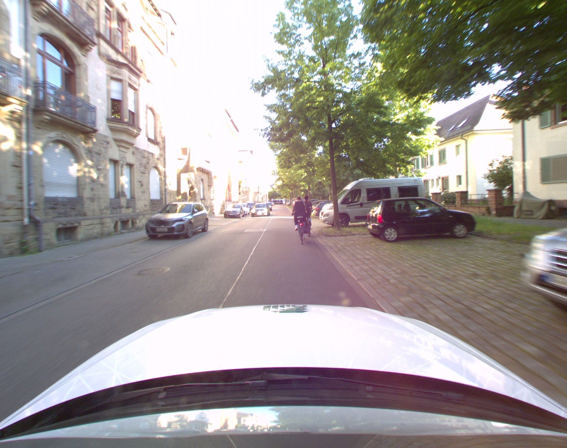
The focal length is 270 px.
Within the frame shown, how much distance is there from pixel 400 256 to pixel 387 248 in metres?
1.10

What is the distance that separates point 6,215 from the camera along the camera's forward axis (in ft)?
26.2

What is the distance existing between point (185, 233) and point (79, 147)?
5385 mm

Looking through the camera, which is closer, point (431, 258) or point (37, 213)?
point (431, 258)

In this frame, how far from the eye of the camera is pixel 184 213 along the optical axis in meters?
12.5

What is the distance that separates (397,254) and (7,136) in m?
11.7

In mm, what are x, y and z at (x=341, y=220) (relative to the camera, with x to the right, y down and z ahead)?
(2933, -188, 14069)

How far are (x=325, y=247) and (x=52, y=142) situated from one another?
1052cm

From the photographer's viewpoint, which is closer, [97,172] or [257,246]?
[257,246]

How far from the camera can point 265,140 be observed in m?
10.9

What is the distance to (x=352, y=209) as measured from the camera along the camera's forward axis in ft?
46.1

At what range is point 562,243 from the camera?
2.99 metres

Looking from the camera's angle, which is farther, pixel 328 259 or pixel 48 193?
pixel 48 193

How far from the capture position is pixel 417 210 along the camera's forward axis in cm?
1042

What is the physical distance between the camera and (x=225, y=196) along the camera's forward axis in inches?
1516

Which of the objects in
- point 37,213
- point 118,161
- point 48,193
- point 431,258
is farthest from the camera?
point 118,161

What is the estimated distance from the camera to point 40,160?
904 centimetres

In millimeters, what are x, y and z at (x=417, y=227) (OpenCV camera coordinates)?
(4418, 96, 9125)

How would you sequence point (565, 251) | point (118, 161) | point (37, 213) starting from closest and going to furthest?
point (565, 251) < point (37, 213) < point (118, 161)

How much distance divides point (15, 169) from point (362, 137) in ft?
40.3

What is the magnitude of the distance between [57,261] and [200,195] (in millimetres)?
20000

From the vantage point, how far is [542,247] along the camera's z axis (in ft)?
10.2

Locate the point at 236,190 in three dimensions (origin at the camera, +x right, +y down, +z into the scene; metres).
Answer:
(-8.42, -5.87, 48.30)
